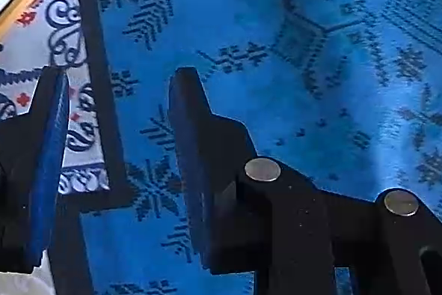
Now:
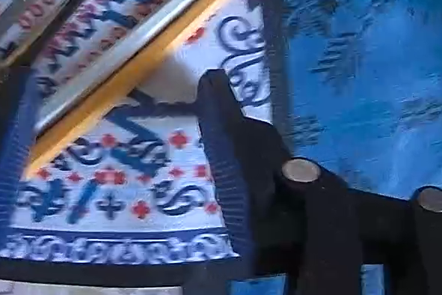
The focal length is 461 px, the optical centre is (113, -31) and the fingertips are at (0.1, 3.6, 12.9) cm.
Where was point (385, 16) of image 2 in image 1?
out of view
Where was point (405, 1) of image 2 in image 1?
out of view
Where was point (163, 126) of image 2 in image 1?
[12, 90]
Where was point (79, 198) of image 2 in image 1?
out of view
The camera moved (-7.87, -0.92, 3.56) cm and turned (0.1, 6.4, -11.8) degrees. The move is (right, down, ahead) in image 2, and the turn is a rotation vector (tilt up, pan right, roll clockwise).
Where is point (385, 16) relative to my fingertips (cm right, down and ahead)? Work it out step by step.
Same point in image 1: out of view, so can't triangulate
Depth by eye ≈ 12.9 cm
Right of the camera ≈ 8.7 cm
Down from the camera ≈ 1.5 cm
From the fingertips = (right, down, depth) - fingertips = (8.7, 1.5, 12.9) - (0.1, 3.6, 12.9) = (8.6, -2.1, 0.0) cm
Between the fingers? no
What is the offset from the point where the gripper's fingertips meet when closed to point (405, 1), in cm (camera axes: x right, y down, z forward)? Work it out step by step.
Same point in image 1: out of view, so can't triangulate
Depth by eye ≈ 13.0 cm
Right of the camera ≈ 9.7 cm
Down from the camera ≈ 1.1 cm
From the fingertips = (right, down, depth) - fingertips = (9.7, 1.1, 13.0) - (0.1, 3.6, 12.9) = (9.6, -2.5, 0.1) cm
Between the fingers? no
